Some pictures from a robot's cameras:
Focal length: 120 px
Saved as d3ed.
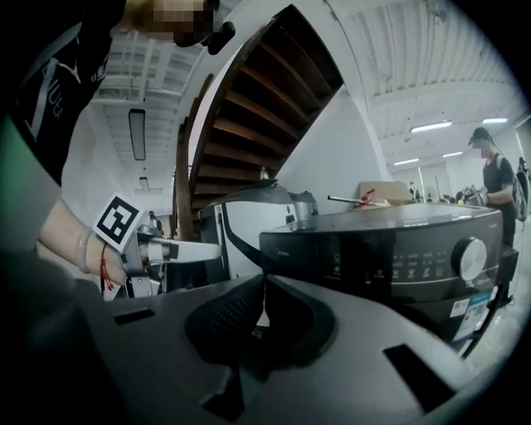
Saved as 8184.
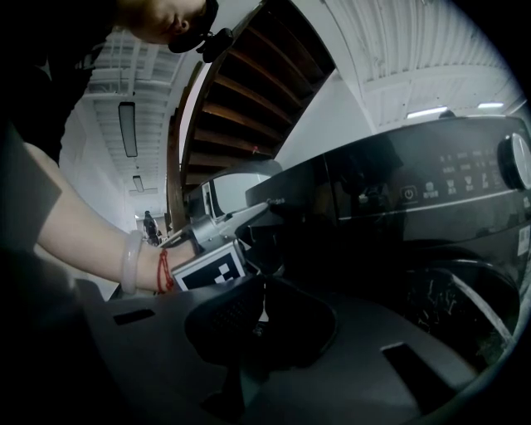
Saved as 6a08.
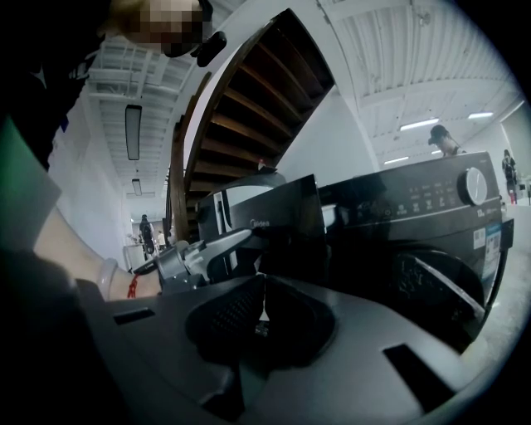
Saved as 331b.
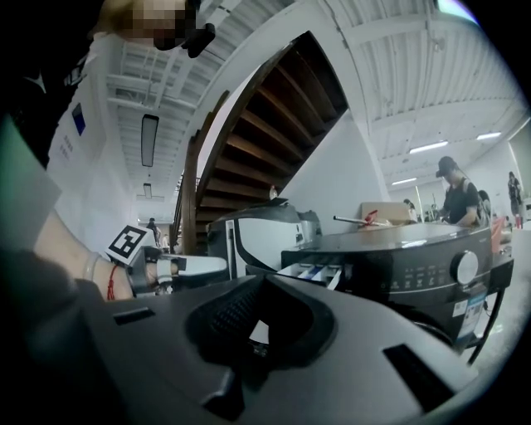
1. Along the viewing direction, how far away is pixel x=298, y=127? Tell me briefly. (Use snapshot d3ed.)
Depth: 5.4 feet.
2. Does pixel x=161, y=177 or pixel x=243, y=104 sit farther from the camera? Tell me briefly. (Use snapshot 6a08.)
Pixel x=161, y=177 is farther.
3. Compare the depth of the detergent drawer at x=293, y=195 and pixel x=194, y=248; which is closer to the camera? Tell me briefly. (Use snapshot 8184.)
Pixel x=194, y=248 is closer.
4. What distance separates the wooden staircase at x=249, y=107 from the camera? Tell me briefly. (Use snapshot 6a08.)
Around 3.5 feet.
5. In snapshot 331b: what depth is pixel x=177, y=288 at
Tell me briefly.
Around 0.5 feet.
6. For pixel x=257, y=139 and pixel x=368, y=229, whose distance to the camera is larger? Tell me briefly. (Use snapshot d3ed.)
Pixel x=257, y=139 is further.
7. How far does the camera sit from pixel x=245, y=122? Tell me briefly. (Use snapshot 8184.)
Approximately 4.0 feet.
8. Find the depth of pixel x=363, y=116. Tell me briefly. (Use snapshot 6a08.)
The depth is 6.3 feet.
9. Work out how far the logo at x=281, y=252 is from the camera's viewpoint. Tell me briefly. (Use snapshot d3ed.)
About 1.0 feet.
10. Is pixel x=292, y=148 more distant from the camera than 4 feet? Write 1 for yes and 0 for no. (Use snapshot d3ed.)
1
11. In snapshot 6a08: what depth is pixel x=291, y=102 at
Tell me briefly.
Roughly 4.5 feet from the viewpoint.
